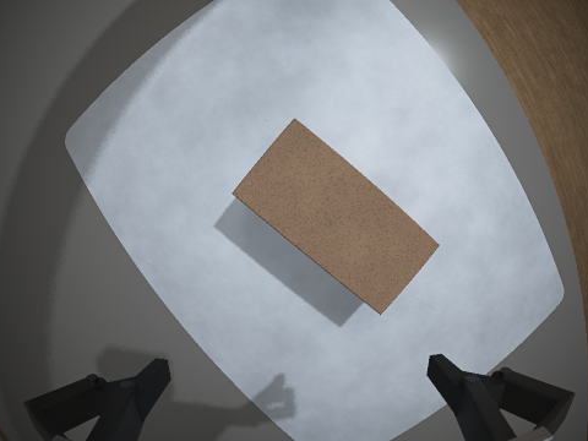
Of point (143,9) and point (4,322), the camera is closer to point (143,9).
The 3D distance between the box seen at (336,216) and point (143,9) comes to 277 mm.
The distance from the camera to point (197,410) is 270 mm.
